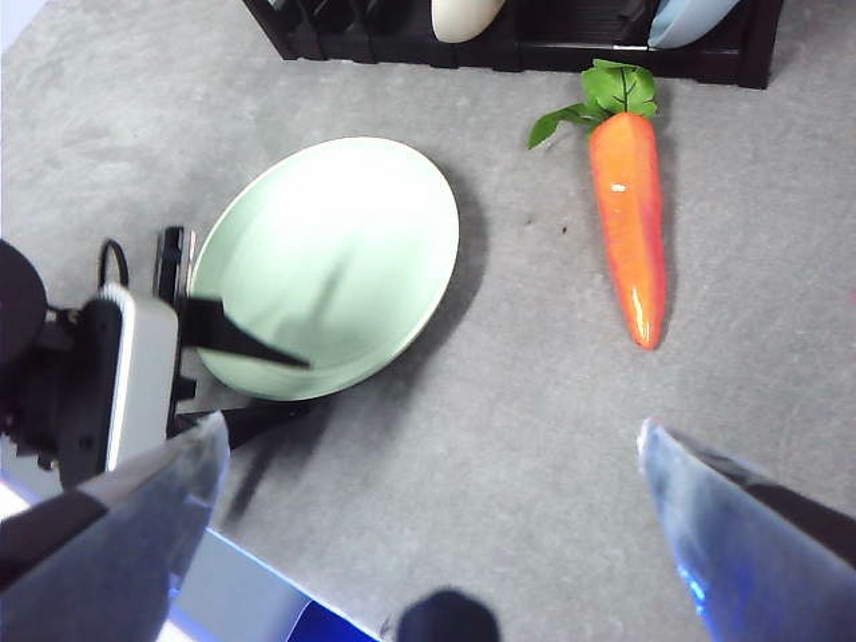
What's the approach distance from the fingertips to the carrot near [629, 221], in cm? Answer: 21.0 centimetres
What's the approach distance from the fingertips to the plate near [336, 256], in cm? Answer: 29.9 centimetres
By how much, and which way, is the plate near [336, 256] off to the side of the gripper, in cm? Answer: 7.2 centimetres left
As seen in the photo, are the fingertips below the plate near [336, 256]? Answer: yes
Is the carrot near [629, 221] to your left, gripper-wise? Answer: no
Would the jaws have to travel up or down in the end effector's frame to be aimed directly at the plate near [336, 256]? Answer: down
